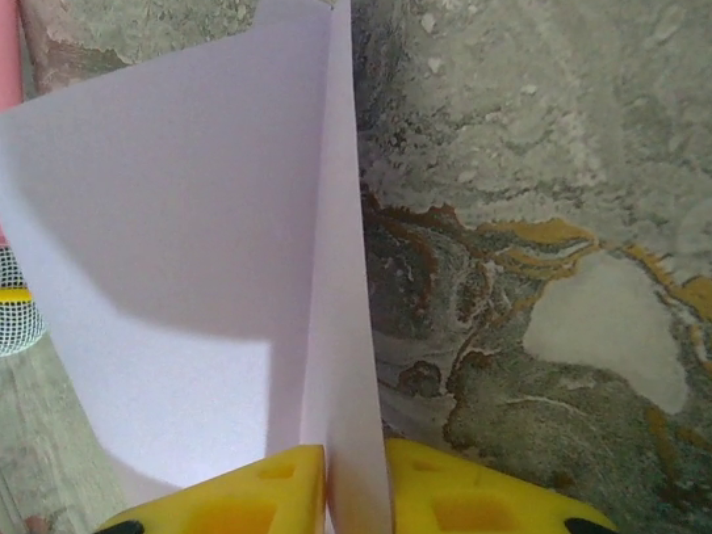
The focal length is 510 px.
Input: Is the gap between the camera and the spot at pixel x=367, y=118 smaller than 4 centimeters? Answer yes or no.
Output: No
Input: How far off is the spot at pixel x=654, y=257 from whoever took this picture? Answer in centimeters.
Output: Depth: 6.3 centimeters.
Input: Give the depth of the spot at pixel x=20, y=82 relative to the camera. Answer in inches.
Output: Approximately 9.6 inches.
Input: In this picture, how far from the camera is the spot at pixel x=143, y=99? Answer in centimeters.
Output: Around 9.6 centimeters.
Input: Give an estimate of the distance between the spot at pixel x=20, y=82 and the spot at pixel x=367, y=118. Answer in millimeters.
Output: Looks like 231 millimeters.
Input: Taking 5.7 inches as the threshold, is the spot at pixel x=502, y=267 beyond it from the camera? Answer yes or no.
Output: No
